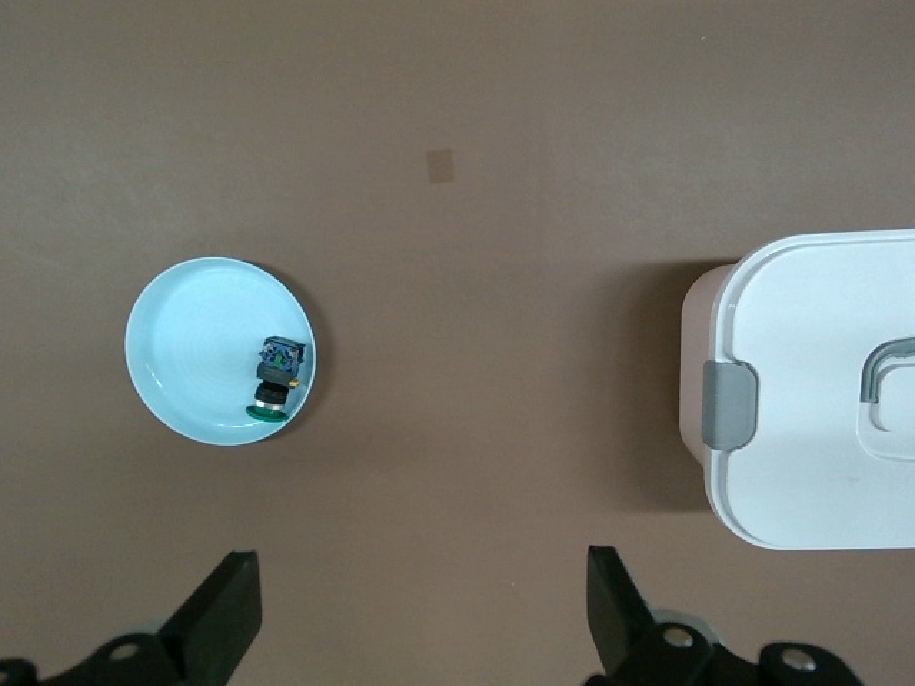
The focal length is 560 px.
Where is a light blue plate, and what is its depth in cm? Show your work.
Pixel: (202, 320)
Opposite edges: (220, 257), (220, 445)
Span in pixels = 445 − 257 = 188 px
Actual span ≈ 18.5 cm
Distance = focal length × actual span / span in pixels = 560 × 18.5 / 188 = 55.1 cm
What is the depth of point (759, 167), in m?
0.52
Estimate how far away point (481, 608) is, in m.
0.59
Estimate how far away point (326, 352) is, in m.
0.55
